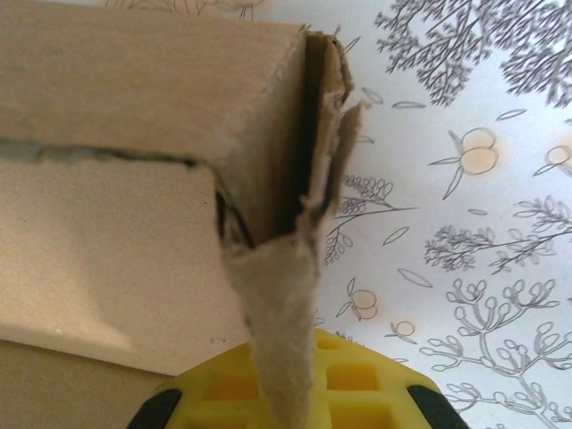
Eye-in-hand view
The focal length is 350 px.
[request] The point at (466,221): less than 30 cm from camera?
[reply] Yes.
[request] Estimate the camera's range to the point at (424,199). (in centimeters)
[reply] Roughly 12.1 cm.
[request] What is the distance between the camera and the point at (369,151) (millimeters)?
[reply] Roughly 120 mm.
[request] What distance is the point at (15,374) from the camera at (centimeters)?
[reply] Roughly 15.0 cm.
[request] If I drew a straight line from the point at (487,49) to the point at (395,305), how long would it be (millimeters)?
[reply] Roughly 93 mm.
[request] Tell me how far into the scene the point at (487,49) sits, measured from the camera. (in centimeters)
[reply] Roughly 10.3 cm.
